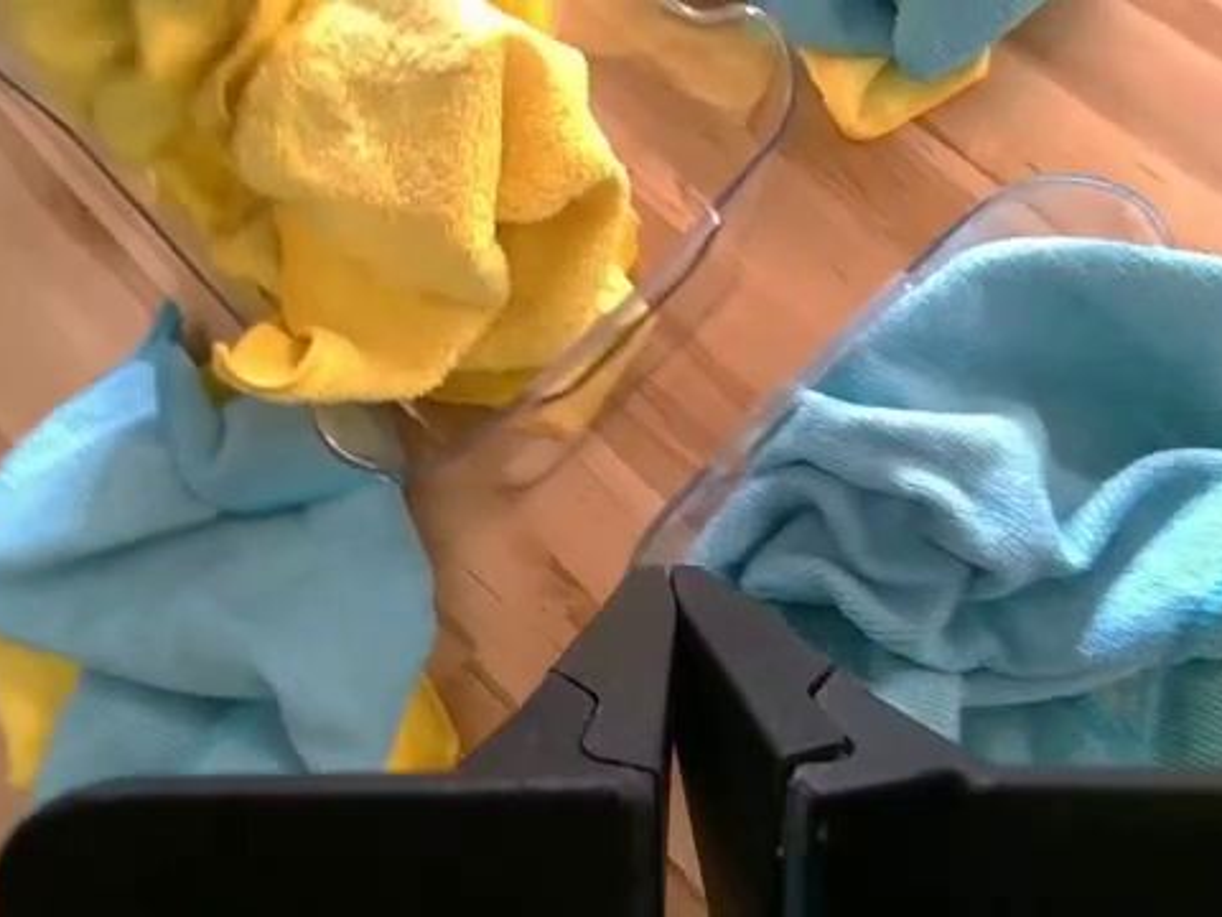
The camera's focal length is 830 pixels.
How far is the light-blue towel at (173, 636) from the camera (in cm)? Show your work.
Real size ~ 15.1 cm
Endpoints: (42, 796), (325, 452)
Apparent size = sqrt((325 - 42)**2 + (796 - 452)**2) = 445 px
Depth = focal length * real size / apparent size = 830 * 15.1 / 445 = 28.2 cm
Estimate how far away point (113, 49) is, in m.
0.28
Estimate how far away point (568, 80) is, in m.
0.23
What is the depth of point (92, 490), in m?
0.29
